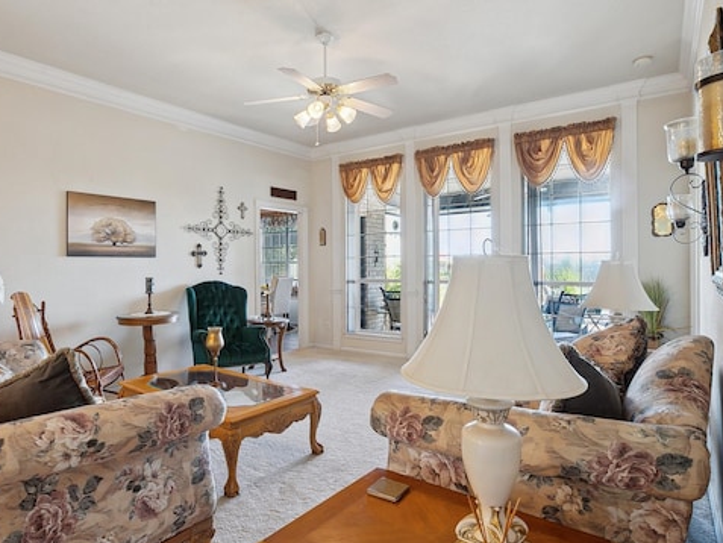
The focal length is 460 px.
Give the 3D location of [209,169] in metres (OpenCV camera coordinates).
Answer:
(-1.81, -1.22, 5.33)

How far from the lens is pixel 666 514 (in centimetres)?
139

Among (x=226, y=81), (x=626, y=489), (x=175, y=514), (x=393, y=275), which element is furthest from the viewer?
(x=393, y=275)

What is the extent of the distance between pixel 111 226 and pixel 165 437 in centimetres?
331

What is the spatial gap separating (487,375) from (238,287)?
4.65 metres

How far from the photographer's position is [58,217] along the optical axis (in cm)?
390

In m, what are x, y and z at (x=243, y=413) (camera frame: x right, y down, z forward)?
(-0.67, 0.79, 2.57)

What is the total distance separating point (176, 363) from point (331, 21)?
12.3 feet

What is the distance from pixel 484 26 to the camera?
3.42m

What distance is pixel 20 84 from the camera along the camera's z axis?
11.9ft

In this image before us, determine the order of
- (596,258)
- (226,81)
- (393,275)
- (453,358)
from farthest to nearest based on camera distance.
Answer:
(393,275) > (596,258) > (226,81) > (453,358)

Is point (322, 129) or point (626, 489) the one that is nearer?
point (626, 489)

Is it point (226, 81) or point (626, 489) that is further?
point (226, 81)

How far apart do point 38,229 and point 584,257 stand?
17.5 ft

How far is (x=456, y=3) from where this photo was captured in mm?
3088

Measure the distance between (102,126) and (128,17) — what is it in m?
1.55

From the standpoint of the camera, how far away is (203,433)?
6.24 ft

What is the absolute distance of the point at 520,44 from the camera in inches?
148

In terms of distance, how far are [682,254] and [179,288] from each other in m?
5.02

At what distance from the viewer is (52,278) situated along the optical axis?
3866 mm

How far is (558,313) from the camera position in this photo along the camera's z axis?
5.23m

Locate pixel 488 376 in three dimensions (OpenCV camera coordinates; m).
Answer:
(0.26, 0.22, 1.00)
